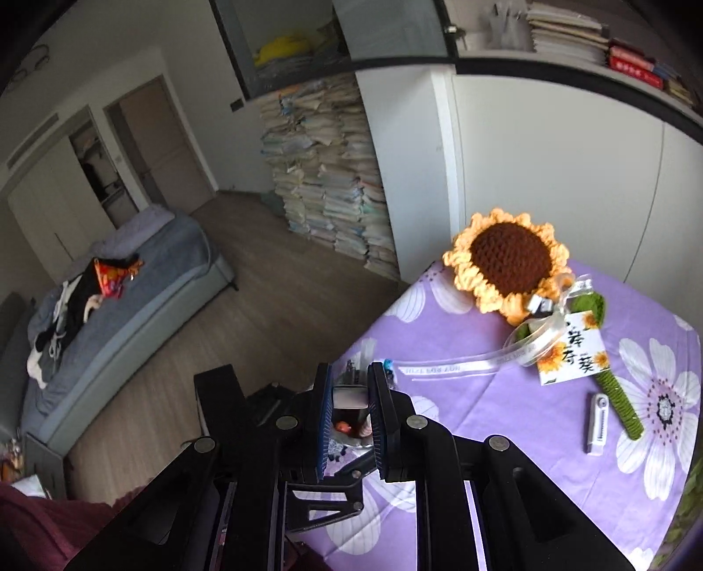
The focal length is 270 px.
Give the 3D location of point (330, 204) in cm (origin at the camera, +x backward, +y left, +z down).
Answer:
(-123.0, 9.0, -45.3)

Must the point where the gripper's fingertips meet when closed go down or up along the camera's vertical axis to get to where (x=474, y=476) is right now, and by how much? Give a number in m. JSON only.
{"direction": "down", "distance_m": 0.018}

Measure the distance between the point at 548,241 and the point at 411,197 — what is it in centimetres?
48.1

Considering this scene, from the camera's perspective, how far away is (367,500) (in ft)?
0.753

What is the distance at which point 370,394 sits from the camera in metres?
0.111

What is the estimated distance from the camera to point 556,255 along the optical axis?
32.0cm

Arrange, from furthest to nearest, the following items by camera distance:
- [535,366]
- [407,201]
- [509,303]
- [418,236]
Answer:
1. [418,236]
2. [407,201]
3. [509,303]
4. [535,366]

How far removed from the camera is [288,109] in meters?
0.953

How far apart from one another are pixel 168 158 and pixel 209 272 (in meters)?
2.729

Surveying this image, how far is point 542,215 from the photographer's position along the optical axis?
531 millimetres

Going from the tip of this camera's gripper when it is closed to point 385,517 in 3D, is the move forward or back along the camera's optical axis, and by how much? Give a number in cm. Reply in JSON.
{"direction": "forward", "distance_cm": 8.3}

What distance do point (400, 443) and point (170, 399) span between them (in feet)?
4.392

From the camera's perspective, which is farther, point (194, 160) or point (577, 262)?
point (194, 160)

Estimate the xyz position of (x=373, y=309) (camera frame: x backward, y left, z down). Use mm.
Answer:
(-1118, -100, 37)

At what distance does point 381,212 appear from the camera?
102.8 cm

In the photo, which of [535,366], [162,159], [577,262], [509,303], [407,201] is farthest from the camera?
[162,159]

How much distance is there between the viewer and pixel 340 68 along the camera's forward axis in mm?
293

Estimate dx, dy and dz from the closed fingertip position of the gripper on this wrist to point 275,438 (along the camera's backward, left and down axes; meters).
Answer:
(0.059, 0.023, 0.004)

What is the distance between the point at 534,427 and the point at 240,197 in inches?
122.14

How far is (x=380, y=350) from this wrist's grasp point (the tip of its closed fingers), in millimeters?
237

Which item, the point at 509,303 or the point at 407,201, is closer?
the point at 509,303

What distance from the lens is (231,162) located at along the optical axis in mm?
2430

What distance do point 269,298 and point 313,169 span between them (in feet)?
2.206

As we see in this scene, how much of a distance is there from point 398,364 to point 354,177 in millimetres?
876

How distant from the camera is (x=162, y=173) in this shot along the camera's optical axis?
103.29 inches

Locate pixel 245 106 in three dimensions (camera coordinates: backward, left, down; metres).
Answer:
(-1.603, 0.813, -1.514)

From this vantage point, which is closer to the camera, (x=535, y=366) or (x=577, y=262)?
(x=535, y=366)
